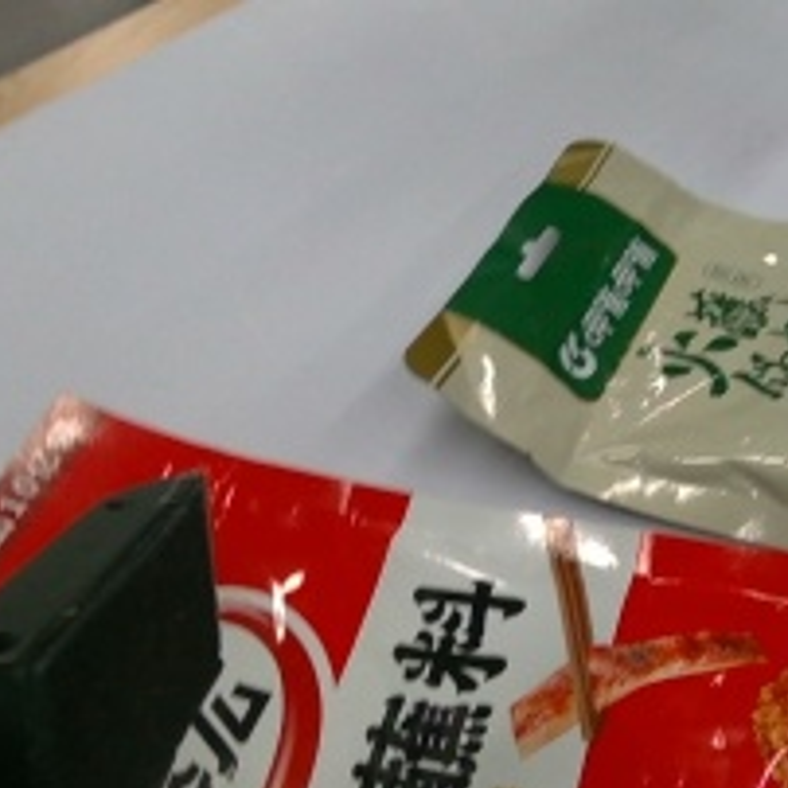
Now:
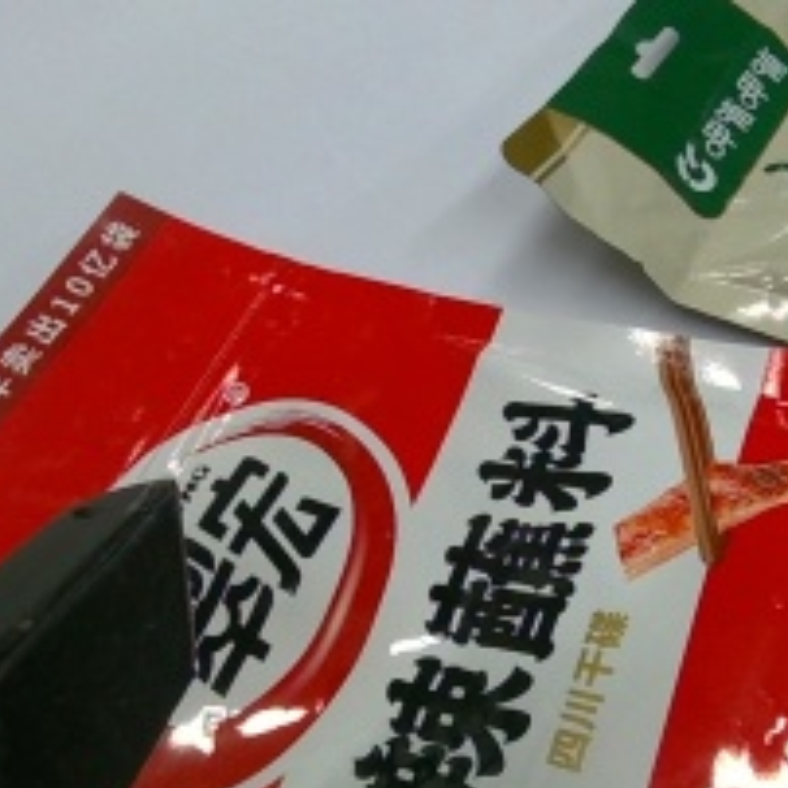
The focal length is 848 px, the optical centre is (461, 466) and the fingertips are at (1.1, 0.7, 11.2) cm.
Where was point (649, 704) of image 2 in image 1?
out of view
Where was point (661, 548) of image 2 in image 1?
[548, 727]
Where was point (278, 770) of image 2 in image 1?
out of view
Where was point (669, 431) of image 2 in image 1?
[555, 614]
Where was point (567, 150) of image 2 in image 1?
[462, 351]
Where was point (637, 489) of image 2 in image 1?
[528, 672]
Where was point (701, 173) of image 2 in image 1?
[582, 360]
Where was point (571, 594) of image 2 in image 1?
[474, 772]
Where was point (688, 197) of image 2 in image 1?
[571, 384]
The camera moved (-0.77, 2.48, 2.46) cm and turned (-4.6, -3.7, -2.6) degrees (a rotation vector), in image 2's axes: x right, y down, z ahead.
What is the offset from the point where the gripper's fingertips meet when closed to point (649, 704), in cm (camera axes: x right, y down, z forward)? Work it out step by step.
In image 1: out of view, so can't triangulate
Depth ~ 12.7 cm
Right of the camera = (x - centre x) * depth / focal length = (649 - 461) * 12.7 / 848 = 2.8 cm
Down from the camera = (y - centre y) * depth / focal length = (704 - 466) * 12.7 / 848 = 3.6 cm
Offset = (right, down, depth) - fingertips = (2.8, 3.6, 12.7) - (1.1, 0.7, 11.2) = (1.7, 2.9, 1.5) cm
Would closing now pinch that exact spot? no
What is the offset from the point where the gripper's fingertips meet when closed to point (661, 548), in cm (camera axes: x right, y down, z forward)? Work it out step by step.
In image 1: (548, 727)
Lens distortion: small
Corrected for the turn = (548, 727) rotated by (4.6, 3.7, 2.6) degrees = (591, 661)
Shift in y = 661 - 548 = 113 px
Pixels from centre = 661 - 466 = 195 px
Depth = (focal length * move down - pixels from centre * move ahead) / shift = (848 * 2.48 - 195 * 2.46) / 113 = (2103.04 - 479.7) / 113 = 1623.34 / 113 = 14.4 cm
Right of the camera = (x - centre x) * depth / focal length = (661 - 461) * 14.4 / 848 = 3.4 cm
Down from the camera = (y - centre y) * depth / focal length = (548 - 466) * 14.4 / 848 = 1.4 cm
Offset = (right, down, depth) - fingertips = (3.4, 1.4, 14.4) - (1.1, 0.7, 11.2) = (2.3, 0.7, 3.2) cm
Would closing now pinch that exact spot? no
